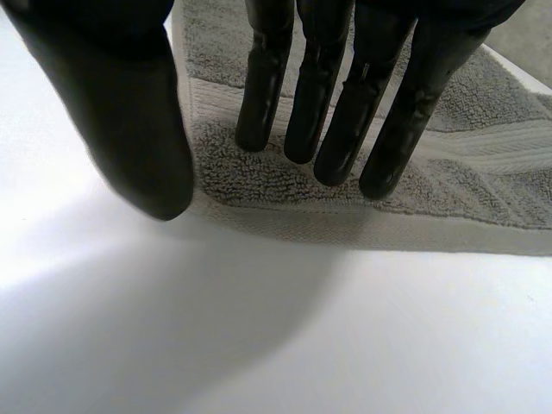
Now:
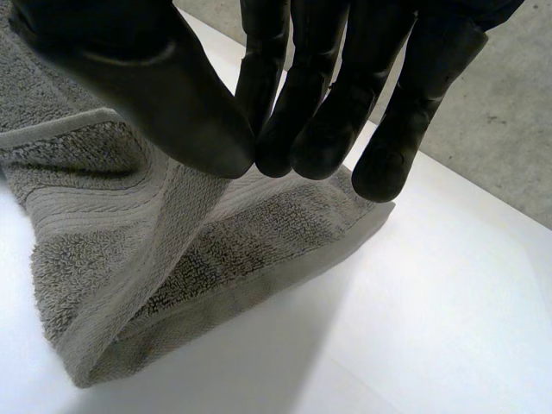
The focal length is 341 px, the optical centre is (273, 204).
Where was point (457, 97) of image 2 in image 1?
out of view
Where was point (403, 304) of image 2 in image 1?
out of view
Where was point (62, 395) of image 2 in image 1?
[461, 311]
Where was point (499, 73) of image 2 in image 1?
out of view
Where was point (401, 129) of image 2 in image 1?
on the gripper
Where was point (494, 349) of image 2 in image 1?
out of view
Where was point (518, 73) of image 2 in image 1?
out of view
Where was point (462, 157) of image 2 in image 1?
out of view
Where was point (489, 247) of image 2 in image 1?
out of view
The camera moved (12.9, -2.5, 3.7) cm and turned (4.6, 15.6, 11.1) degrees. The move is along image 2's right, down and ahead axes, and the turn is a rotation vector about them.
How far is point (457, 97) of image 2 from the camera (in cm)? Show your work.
In image 1: out of view, so can't triangulate
Estimated depth ≈ 58.2 cm
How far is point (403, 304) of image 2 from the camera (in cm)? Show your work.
In image 1: out of view, so can't triangulate
Estimated depth ≈ 24.4 cm
